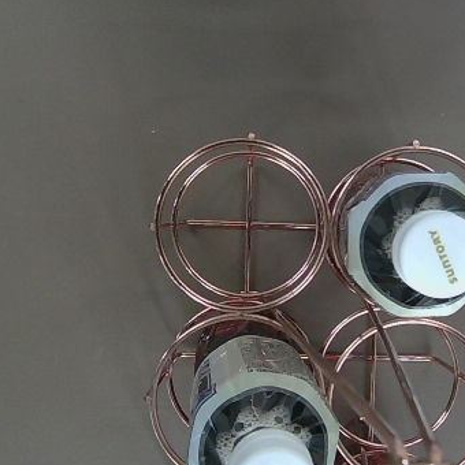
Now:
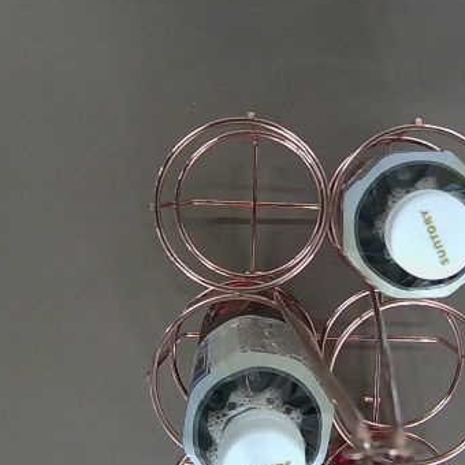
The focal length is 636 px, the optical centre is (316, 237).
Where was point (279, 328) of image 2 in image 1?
[281, 348]
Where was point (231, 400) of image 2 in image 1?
[239, 420]
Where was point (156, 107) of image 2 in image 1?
[153, 124]
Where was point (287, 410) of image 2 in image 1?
[296, 430]
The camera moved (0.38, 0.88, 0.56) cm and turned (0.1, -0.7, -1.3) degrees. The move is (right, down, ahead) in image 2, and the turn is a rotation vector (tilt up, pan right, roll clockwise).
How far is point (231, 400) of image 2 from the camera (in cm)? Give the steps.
Match in image 1: (239, 420)
Lens distortion: small
With the camera's turn undone = (239, 420) rotated by (-0.1, 0.7, 1.3) degrees = (243, 419)
Shift in y = 419 − 400 = 19 px
Pixels from centre = 419 − 237 = 182 px
Depth = (focal length × move down − pixels from centre × move ahead) ÷ shift = (636 × 0.88 − 182 × 0.56) ÷ 19 = (559.68 − 101.92) ÷ 19 = 457.76 ÷ 19 = 24.1 cm
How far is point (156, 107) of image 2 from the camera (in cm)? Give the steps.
Match in image 1: (153, 124)
Lens distortion: small
With the camera's turn undone = (153, 124) rotated by (-0.1, 0.7, 1.3) degrees = (164, 122)
Shift in y = 122 − 107 = 15 px
Pixels from centre = 122 − 237 = -115 px
Depth = (focal length × move down − pixels from centre × move ahead) ÷ shift = (636 × 0.88 − (-115) × 0.56) ÷ 15 = (559.68 − (-64.4)) ÷ 15 = 624.08 ÷ 15 = 41.6 cm
